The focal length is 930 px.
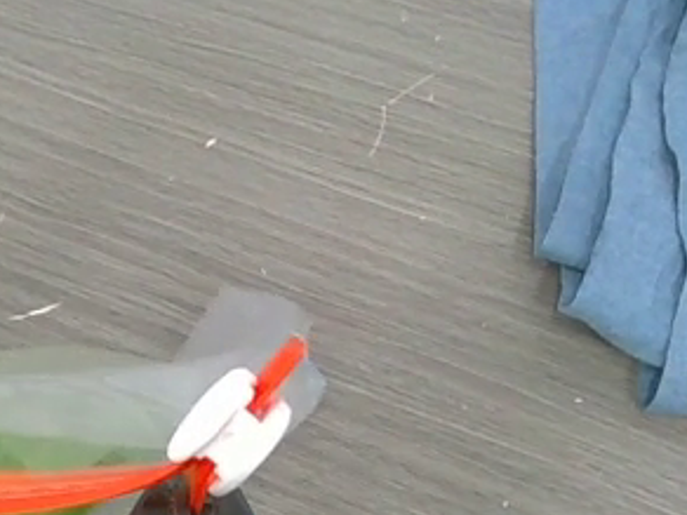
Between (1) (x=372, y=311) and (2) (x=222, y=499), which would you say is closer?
(2) (x=222, y=499)

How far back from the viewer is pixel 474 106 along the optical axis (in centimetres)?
48.4

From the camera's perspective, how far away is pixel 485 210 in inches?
18.15

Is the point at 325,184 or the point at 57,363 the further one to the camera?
the point at 325,184

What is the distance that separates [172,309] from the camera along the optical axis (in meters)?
0.437

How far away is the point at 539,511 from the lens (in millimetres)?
402

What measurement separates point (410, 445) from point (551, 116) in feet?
0.577

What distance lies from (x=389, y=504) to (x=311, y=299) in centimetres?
10.2

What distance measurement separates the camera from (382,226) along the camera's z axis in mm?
456

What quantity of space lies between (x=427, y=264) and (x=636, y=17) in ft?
0.497

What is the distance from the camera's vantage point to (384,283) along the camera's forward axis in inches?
17.50

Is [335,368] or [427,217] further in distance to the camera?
[427,217]

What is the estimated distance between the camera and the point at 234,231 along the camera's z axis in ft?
1.489

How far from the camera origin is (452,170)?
47.0 centimetres

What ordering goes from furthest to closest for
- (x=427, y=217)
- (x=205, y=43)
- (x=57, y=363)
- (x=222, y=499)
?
1. (x=205, y=43)
2. (x=427, y=217)
3. (x=57, y=363)
4. (x=222, y=499)

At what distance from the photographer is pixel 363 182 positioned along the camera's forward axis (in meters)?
0.466

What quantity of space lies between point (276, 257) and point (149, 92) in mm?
115

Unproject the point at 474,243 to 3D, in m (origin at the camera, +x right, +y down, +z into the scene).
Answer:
(0.060, -0.005, 0.454)

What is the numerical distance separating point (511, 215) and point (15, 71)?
0.267 meters

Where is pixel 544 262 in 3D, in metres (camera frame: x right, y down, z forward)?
(0.092, 0.004, 0.451)

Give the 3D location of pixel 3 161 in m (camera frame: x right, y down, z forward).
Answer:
(-0.175, -0.050, 0.468)

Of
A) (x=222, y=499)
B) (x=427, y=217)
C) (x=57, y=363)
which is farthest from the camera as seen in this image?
(x=427, y=217)
